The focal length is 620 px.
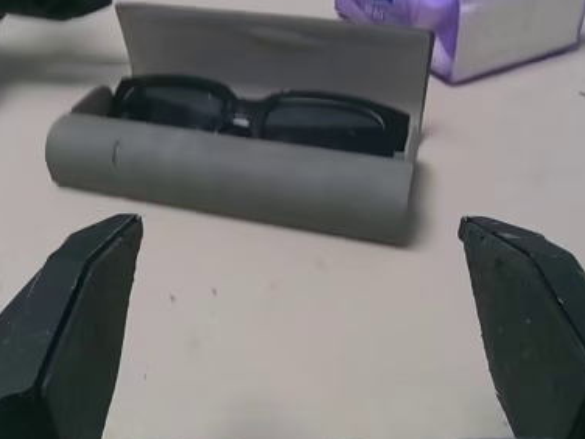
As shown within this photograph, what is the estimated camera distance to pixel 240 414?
0.592 feet

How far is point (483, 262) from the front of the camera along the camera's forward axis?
0.389 feet

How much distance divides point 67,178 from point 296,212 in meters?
0.10

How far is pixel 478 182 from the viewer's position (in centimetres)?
27.1

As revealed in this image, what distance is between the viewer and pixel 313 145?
0.827 ft

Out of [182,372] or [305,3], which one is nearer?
[182,372]

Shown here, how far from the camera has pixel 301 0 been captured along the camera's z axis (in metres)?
0.44

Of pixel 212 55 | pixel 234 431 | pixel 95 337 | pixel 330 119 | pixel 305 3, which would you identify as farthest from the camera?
pixel 305 3

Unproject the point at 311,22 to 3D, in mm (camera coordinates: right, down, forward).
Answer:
(9, -93, 285)

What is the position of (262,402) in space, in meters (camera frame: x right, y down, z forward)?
(-0.009, 0.054, 0.184)

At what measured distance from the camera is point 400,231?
235 millimetres

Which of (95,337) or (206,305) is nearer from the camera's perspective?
(95,337)

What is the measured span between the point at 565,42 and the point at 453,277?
8.32 inches

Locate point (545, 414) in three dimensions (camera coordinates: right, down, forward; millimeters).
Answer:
(36, 28, 93)

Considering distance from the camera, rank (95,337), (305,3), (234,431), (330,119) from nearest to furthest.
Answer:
(95,337), (234,431), (330,119), (305,3)

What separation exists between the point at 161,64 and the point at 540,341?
0.874 feet

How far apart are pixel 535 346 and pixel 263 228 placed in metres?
0.16

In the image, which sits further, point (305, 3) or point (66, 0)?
point (305, 3)

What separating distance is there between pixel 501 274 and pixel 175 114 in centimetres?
19.1

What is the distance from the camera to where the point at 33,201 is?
25.3 centimetres

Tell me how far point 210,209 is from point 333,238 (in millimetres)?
52

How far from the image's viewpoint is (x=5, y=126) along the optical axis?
298 millimetres

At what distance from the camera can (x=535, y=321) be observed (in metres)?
0.10
